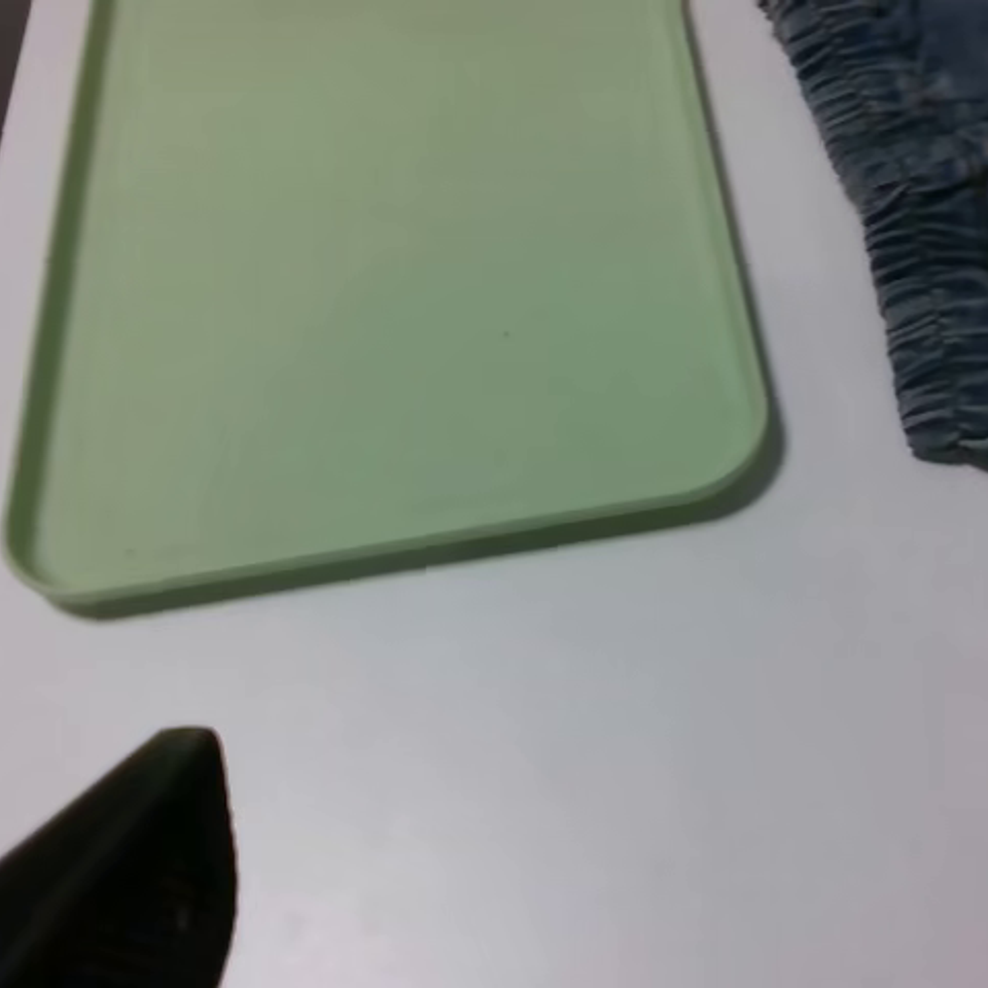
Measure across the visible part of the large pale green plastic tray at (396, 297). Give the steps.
True span ≈ 26.4 cm
Edges: (44, 306), (746, 306)
Span in the image = 746 − 44 = 702 px
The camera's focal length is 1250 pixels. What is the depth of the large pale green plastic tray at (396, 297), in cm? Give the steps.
Distance = focal length × true span / span in the image = 1250 × 26.4 / 702 = 47.0 cm
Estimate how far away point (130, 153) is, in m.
0.525
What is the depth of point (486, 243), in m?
0.472
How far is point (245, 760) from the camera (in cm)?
37.7
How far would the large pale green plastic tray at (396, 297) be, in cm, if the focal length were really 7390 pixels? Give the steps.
Distance = focal length × true span / span in the image = 7390 × 26.4 / 702 = 277.9 cm
